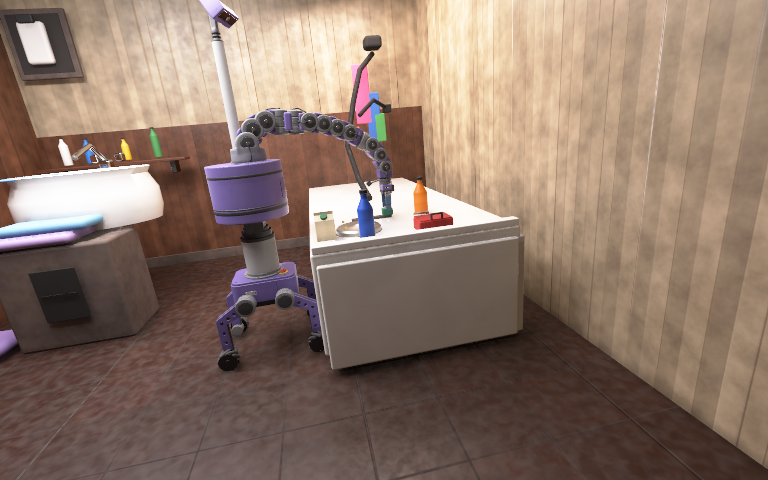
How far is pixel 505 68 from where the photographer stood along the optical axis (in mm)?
2070

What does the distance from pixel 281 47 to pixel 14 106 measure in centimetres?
215.7

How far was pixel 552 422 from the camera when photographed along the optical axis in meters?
1.27

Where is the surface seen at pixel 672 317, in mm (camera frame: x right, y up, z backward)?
(1012, -272, -1269)

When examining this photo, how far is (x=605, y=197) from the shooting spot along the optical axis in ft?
4.88

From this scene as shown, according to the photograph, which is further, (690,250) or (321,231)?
(321,231)

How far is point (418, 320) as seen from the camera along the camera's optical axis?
161.9cm

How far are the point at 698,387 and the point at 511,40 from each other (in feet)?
5.88

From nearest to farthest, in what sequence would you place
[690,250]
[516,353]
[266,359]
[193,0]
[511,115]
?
[690,250] < [516,353] < [266,359] < [511,115] < [193,0]

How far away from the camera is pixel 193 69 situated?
124.44 inches

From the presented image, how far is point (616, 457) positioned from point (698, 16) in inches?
52.79

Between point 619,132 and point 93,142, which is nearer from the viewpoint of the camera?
point 619,132

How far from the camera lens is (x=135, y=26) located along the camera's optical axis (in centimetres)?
300.0

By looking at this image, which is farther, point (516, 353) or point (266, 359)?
point (266, 359)

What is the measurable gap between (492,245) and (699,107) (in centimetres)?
81.0

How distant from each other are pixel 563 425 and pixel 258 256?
1441mm

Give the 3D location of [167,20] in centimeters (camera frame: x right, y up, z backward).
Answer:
(-181.4, 183.9, -303.2)

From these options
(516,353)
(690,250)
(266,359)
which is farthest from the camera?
(266,359)

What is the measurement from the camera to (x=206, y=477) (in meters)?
1.19

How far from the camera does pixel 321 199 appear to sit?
277.8cm

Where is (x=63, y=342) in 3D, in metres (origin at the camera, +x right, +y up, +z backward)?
(-1.841, -0.589, -2.079)

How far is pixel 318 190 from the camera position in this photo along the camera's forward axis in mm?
3278

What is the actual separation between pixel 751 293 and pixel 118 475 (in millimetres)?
2050
